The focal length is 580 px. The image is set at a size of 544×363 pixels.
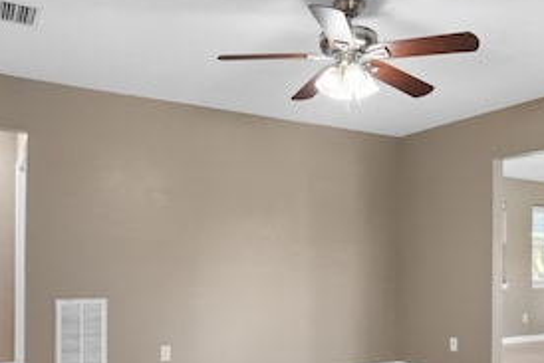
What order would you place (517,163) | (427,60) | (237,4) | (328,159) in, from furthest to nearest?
(517,163)
(328,159)
(427,60)
(237,4)

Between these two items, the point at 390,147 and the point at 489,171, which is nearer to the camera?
the point at 489,171

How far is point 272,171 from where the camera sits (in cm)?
559

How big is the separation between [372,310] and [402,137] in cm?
190

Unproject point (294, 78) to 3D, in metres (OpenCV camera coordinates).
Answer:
(0.19, -0.74, 4.47)

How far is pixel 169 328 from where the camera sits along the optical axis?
4.92 metres

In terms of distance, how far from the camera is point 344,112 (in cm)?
543

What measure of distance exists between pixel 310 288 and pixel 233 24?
9.56 feet

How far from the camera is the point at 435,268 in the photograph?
18.7 ft

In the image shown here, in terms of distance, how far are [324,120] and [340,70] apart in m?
2.48

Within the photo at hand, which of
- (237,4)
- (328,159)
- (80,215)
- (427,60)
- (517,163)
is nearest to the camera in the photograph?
(237,4)

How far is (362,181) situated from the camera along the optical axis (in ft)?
19.9

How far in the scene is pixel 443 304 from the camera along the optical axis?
555cm

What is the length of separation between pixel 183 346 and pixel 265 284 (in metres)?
0.96

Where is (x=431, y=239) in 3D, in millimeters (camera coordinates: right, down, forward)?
(1647, 601, 5783)

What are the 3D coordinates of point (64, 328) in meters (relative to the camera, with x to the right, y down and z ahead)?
(-1.61, 1.17, 4.53)

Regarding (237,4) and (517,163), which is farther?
(517,163)

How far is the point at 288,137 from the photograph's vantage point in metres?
5.72

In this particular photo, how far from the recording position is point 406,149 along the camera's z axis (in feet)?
20.5

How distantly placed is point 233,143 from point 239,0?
2269 millimetres

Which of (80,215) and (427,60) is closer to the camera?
(427,60)

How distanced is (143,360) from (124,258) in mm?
865

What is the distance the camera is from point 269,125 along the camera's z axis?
562 cm
